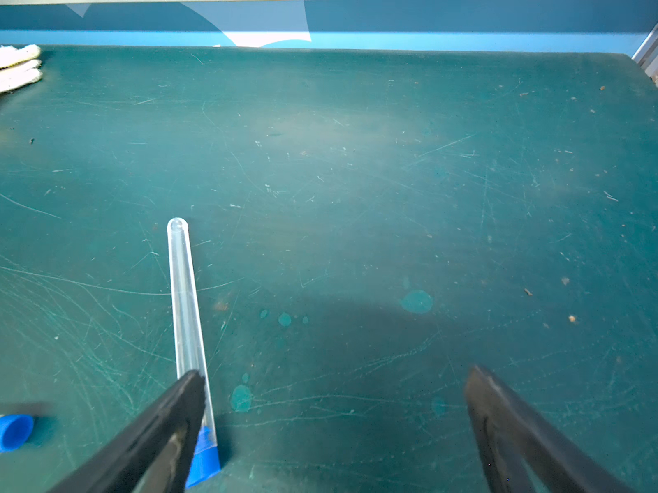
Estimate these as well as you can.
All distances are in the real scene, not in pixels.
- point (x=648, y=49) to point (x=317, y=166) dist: 16.2 inches
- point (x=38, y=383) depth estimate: 6.8 inches
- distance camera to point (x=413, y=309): 7.1 inches
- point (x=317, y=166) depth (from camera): 9.9 inches
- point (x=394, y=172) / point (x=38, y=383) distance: 11.0 inches
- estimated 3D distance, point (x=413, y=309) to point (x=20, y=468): 9.1 inches
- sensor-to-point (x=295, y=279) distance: 7.8 inches
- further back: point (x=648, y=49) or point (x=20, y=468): point (x=648, y=49)
